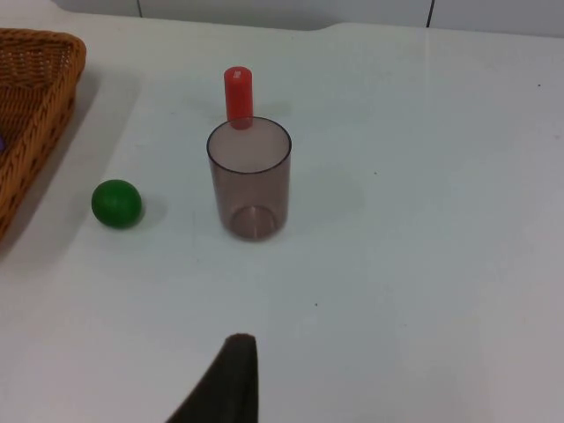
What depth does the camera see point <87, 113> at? ~61.5 cm
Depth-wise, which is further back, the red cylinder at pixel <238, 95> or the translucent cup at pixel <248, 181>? the red cylinder
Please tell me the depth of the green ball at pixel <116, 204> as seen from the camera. ~47.9 cm
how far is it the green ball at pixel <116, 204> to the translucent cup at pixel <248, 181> ~13.7 cm
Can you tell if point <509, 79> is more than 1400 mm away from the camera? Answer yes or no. no
